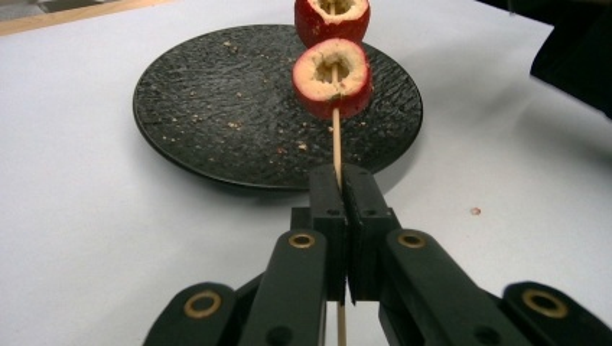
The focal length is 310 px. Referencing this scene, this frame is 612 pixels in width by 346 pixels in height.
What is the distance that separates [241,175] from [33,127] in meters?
0.17

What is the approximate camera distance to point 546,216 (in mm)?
194

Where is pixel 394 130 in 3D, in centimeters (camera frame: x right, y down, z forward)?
(6.1, -2.9, 21.5)

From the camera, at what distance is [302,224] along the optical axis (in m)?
0.09

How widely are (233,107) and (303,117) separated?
2.09 inches

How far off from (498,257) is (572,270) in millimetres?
39

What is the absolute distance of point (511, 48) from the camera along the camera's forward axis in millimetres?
360

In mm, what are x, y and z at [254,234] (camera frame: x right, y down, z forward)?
(-28, 34, 173)

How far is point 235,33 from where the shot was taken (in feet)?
0.95

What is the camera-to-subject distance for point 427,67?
0.32 m

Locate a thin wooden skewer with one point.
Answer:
[337,144]

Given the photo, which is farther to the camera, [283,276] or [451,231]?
[451,231]

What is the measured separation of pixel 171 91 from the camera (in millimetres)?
227

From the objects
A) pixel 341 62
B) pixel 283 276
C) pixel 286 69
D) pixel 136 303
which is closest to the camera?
pixel 283 276

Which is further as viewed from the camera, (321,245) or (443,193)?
(443,193)

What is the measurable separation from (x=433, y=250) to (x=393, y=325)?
0.77 inches

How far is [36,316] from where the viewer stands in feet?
0.45

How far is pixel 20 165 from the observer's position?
195mm
